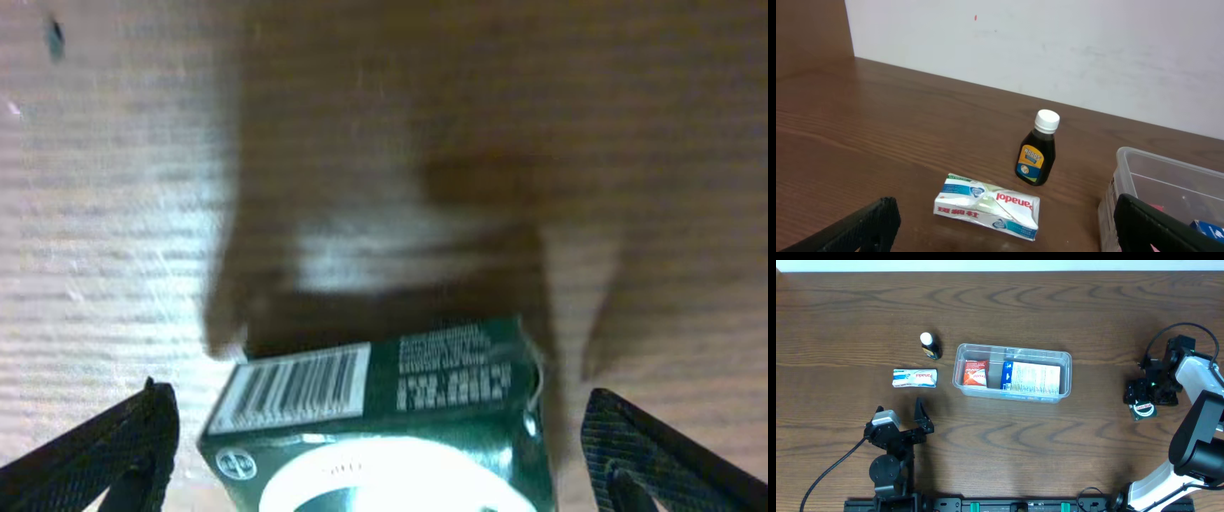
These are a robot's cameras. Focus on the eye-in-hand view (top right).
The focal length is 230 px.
Would you need to slide right to line up with the white Panadol packet near (985, 206)? Reply YES or NO. -> NO
Would you say the small dark bottle near (1038, 151) is less than 42 centimetres from the gripper's fingertips? Reply YES or NO. -> YES
remaining TCP advance to the white Panadol packet near (985, 206)? No need to be exact. Write numbers in words. -> twelve centimetres
